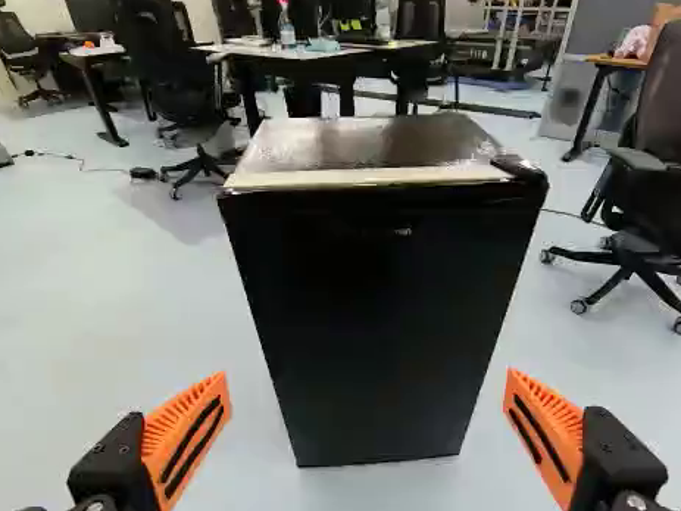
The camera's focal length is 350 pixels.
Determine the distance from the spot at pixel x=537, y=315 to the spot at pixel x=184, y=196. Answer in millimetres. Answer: The estimated distance from the spot at pixel x=184, y=196 to the spot at pixel x=537, y=315 is 2394 millimetres.
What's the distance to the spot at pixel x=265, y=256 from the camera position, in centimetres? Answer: The spot at pixel x=265, y=256 is at a depth of 55.4 centimetres.
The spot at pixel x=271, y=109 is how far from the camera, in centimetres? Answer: Looking through the camera, the spot at pixel x=271, y=109 is about 476.9 centimetres away.
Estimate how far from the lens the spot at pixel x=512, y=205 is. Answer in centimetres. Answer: From where the picture was taken, the spot at pixel x=512, y=205 is about 51.4 centimetres away.
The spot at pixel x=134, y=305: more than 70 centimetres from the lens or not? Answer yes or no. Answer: yes
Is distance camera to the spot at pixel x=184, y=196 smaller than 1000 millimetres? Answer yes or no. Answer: no
